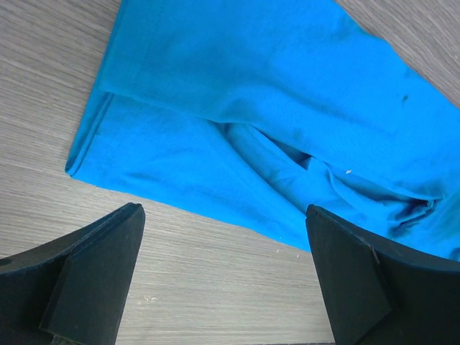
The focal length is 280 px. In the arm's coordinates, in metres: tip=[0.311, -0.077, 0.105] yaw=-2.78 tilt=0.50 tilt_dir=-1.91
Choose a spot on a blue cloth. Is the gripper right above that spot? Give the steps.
Blue cloth: pixel (243, 113)
Spot straight below the gripper: (188, 147)
Offset right in the image ≈ 0.041 m
Offset up in the image ≈ 0.026 m
Image right, in the arm's axes = (cos(yaw), sin(yaw)) = (cos(-2.78), sin(-2.78)) = (-0.935, -0.354)
Image up, in the arm's axes = (-sin(yaw), cos(yaw)) = (0.354, -0.935)
Move = offset right × image right + offset up × image up = 0.041 × (-0.935, -0.354) + 0.026 × (0.354, -0.935) = (-0.029, -0.039) m
Goal = tip + move = (0.311, -0.077) + (-0.029, -0.039) = (0.282, -0.116) m
Length of the move = √((-0.029)² + (-0.039)²) = 0.049 m
Lined up (within 0.02 m)? 0.049 ≥ 0.02, so no
